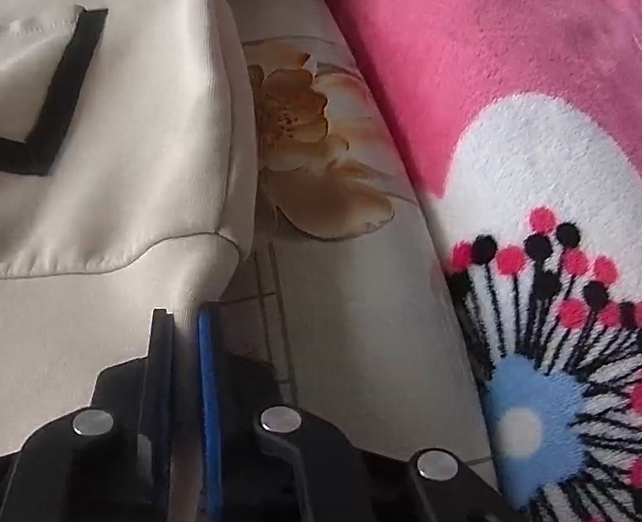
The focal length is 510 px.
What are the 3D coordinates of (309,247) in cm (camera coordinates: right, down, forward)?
(-0.4, -0.4, 16.5)

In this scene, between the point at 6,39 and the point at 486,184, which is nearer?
the point at 486,184

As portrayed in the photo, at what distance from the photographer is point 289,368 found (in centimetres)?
14.3

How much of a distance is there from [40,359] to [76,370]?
0.013m

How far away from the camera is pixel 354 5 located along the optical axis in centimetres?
27.2

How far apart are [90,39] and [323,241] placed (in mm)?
164

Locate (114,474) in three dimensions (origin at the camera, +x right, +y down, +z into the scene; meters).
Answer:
(-0.030, 0.034, 0.069)

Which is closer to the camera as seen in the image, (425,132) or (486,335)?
(486,335)

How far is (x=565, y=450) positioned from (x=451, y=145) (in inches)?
4.85

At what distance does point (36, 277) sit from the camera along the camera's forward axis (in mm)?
145

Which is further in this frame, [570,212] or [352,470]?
[570,212]

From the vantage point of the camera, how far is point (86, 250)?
0.148 meters

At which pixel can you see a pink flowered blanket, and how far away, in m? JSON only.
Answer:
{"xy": [556, 150], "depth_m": 0.184}

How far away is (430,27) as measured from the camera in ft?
0.758

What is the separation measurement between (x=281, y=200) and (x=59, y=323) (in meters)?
0.084

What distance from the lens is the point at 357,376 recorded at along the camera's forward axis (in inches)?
5.66

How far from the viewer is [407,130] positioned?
218 millimetres

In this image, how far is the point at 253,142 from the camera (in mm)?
162
